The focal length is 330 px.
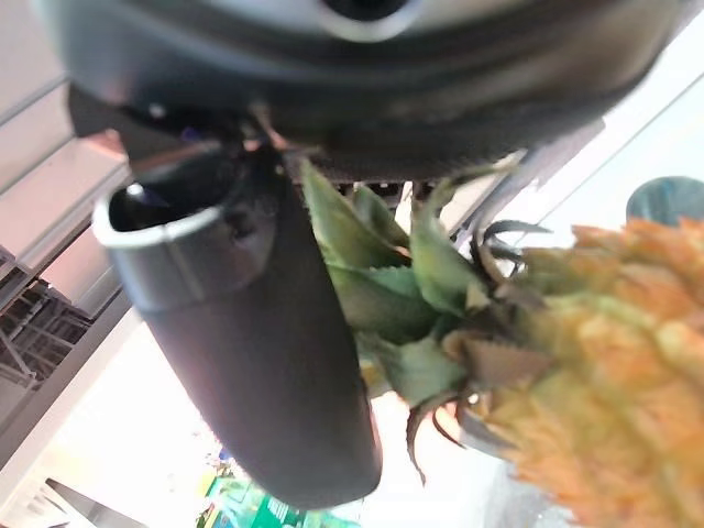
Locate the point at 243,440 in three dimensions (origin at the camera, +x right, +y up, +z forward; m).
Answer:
(-0.025, -0.039, 0.077)

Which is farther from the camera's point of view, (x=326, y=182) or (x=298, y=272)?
(x=326, y=182)

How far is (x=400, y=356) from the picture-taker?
0.085 metres

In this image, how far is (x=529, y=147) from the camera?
0.060 meters

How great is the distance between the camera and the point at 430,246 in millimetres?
81

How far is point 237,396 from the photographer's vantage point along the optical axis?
70mm

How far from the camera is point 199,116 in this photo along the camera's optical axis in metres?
0.050

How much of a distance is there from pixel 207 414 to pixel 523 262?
0.274ft

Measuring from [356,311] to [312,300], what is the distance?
25 mm

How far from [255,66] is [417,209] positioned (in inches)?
2.02

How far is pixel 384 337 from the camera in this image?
8.8 centimetres

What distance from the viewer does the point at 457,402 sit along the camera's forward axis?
8.5 centimetres

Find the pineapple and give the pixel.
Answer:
[594, 374]

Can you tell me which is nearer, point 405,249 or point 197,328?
point 197,328

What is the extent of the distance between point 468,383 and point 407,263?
0.115 ft

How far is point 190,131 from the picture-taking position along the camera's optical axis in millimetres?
50

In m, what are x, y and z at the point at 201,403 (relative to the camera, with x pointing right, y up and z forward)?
(-0.032, -0.028, 0.072)
